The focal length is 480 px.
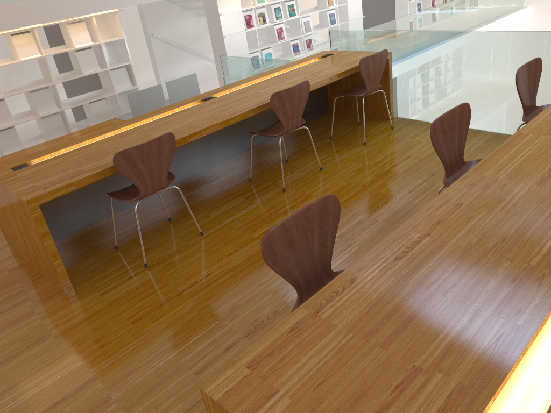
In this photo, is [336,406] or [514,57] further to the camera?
[514,57]

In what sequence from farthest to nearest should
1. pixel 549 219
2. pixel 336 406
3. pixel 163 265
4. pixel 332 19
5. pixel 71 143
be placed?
pixel 332 19 → pixel 71 143 → pixel 163 265 → pixel 549 219 → pixel 336 406

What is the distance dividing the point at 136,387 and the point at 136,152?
119 centimetres

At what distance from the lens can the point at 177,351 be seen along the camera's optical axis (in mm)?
2095

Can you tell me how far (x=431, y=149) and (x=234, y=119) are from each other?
5.16 feet

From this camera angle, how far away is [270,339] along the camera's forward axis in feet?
3.98

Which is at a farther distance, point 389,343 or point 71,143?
point 71,143

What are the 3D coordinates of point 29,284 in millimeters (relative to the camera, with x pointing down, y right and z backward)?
(454, -1427, -2766)

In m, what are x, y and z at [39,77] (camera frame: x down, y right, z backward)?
(-2.59, -4.74, -9.57)

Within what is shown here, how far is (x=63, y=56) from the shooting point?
7.59 meters

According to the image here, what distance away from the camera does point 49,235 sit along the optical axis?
95.4 inches

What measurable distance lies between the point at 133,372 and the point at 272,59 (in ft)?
13.9

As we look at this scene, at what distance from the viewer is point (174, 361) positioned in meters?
2.05

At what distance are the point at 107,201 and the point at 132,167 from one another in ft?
3.16

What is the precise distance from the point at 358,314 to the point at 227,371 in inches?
14.4

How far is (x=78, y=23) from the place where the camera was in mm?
5999

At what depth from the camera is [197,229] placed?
3062 millimetres

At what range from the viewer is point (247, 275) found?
2536 millimetres

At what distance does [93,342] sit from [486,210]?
179 cm

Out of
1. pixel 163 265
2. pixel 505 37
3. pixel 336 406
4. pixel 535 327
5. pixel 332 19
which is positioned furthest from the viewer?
pixel 332 19

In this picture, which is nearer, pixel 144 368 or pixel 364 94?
pixel 144 368

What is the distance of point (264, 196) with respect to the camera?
3353 mm

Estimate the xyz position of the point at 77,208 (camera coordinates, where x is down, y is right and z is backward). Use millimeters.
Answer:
(16, -1346, -3248)
